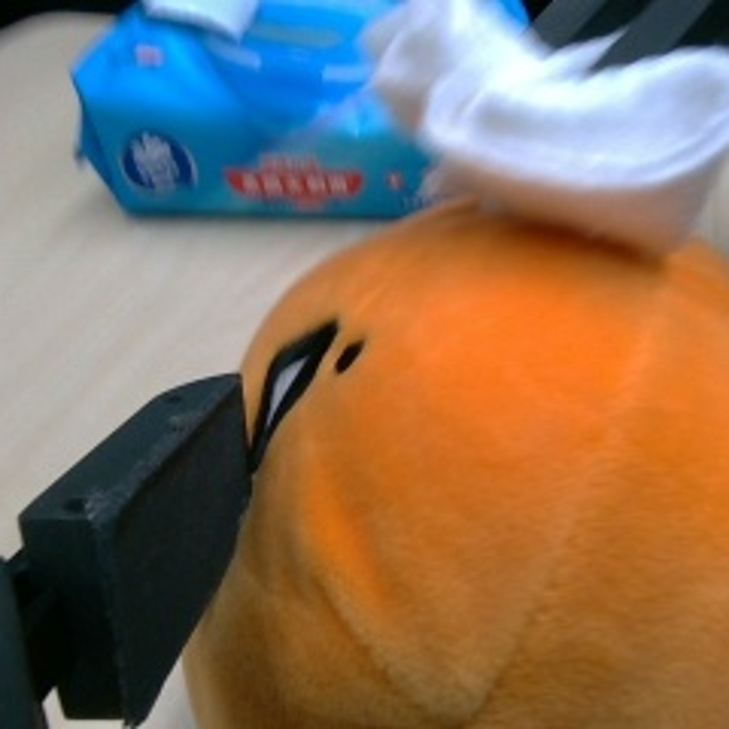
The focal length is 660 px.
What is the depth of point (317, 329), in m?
0.092
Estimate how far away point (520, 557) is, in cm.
6.5
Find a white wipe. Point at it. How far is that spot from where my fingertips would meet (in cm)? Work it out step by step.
Where the fingertips would meet: pixel (518, 402), depth ≈ 11.2 cm
White wipe: pixel (584, 147), depth ≈ 8.4 cm
Forward = object depth − fingertip depth = 8.4 − 11.2 = -2.8 cm
Right of the fingertips ≈ 0.6 cm
Down from the fingertips ≈ -3.4 cm
Distance = √(forward² + right² + down²) = √((-2.8)² + 0.6² + (-3.4)²) = 4.4 cm
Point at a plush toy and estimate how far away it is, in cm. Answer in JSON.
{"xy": [523, 563], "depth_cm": 6.5}
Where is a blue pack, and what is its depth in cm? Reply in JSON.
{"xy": [241, 126], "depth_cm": 26.8}
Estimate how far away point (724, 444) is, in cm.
7.3
